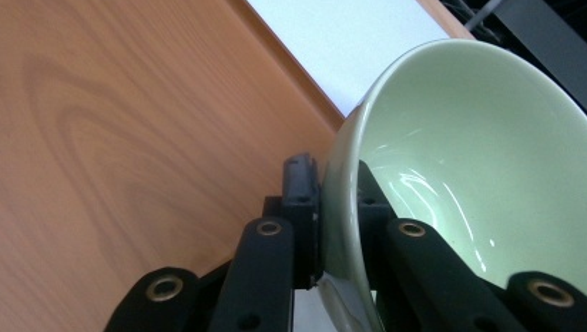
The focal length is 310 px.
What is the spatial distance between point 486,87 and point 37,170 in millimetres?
209

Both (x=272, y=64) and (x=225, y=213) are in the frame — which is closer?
(x=225, y=213)

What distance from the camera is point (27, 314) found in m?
0.123

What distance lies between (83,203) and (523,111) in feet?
0.677

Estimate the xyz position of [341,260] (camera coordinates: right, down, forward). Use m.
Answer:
(0.012, 0.023, 0.077)

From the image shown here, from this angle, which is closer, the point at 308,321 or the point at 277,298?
the point at 277,298

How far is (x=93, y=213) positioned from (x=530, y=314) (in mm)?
165

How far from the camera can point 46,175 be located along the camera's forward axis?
0.476 ft

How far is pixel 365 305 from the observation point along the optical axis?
0.070m

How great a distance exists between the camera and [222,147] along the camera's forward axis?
0.612 feet

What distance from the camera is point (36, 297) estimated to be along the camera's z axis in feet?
0.413

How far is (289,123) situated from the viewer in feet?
0.701

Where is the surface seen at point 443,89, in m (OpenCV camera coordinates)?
(0.069, -0.035, 0.141)

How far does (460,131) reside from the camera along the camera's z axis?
164mm

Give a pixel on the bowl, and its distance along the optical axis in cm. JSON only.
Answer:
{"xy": [473, 173], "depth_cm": 16.8}

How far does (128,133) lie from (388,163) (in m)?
0.146

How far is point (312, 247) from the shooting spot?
0.264 ft

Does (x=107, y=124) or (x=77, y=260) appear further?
(x=107, y=124)
